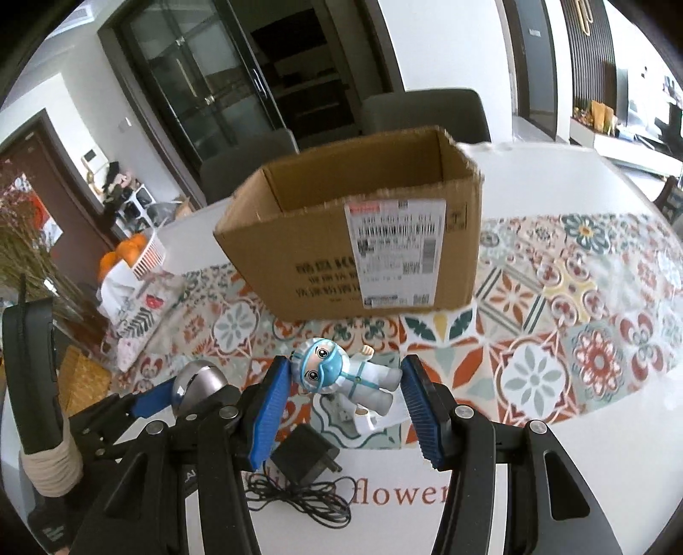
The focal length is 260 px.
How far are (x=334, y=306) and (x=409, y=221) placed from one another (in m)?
0.134

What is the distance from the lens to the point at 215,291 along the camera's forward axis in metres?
0.423

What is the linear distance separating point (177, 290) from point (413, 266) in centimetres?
43.8

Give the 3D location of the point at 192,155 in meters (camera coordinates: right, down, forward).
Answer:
(-1.062, -0.962, 1.417)

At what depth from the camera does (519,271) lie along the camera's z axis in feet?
0.907

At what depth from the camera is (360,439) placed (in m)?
0.222

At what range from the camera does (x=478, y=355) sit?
9.30 inches

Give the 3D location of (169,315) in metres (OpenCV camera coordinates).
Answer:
(-0.341, 0.042, 0.429)

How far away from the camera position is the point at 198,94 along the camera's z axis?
1.085 meters

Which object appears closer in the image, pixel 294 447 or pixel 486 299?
pixel 294 447

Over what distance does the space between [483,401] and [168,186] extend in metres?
2.122

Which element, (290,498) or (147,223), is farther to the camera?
(147,223)

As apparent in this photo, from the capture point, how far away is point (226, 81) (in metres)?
1.046

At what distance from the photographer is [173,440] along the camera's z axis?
0.205ft

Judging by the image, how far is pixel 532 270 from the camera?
27.0 centimetres

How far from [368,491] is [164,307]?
45.7cm

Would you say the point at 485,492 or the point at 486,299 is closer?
the point at 485,492

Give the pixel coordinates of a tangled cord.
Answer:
[305, 460]
